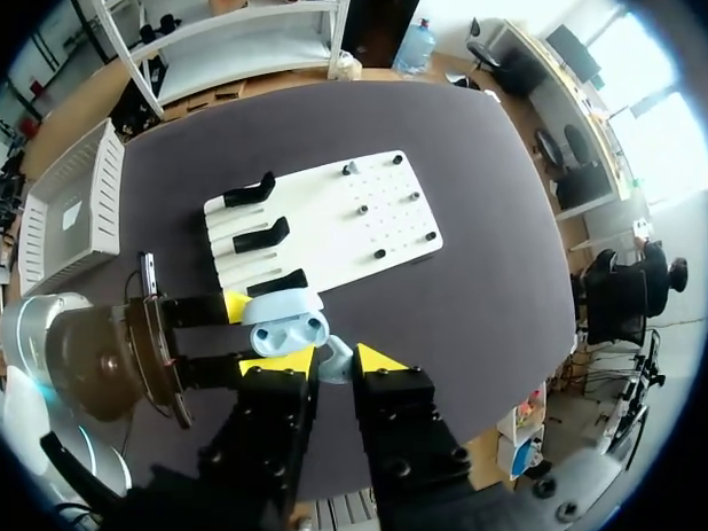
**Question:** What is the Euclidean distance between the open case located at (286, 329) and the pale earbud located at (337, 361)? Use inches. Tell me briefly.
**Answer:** About 2.1 in.

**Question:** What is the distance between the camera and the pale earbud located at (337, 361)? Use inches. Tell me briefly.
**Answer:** The camera is 3.9 in from the pale earbud located at (337, 361).

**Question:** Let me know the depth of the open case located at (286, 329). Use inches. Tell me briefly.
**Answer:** It's 5.5 in away.

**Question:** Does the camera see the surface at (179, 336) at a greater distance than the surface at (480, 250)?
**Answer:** No

